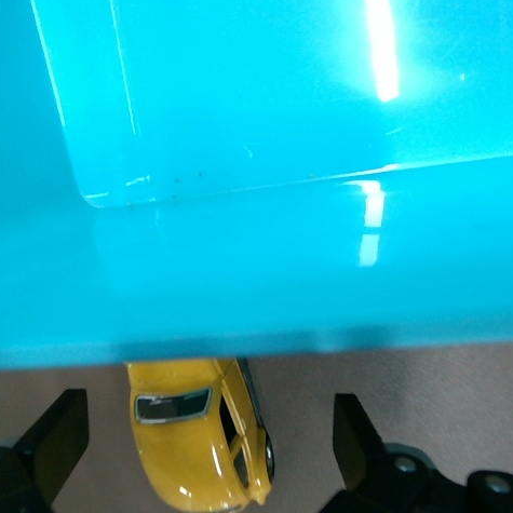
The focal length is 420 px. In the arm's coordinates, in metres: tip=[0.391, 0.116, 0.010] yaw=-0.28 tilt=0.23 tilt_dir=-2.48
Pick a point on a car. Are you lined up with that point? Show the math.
Car: at (180, 470)
Where the gripper would land: (211, 416)
Error right in the image ≈ -0.009 m
Error up in the image ≈ -0.013 m
Image right, in the arm's axes = (cos(yaw), sin(yaw)) = (cos(-0.28), sin(-0.28)) = (0.961, -0.276)
Image up, in the arm's axes = (-sin(yaw), cos(yaw)) = (0.276, 0.961)
Move = error right × image right + error up × image up = -0.009 × (0.961, -0.276) + (-0.013) × (0.276, 0.961) = (-0.012, -0.010) m
New position = tip + move = (0.391, 0.116) + (-0.012, -0.010) = (0.379, 0.106) m
Distance to move = √((-0.012)² + (-0.010)²) = 0.016 m
Lined up (within 0.02 m)? 0.016 < 0.02, so yes
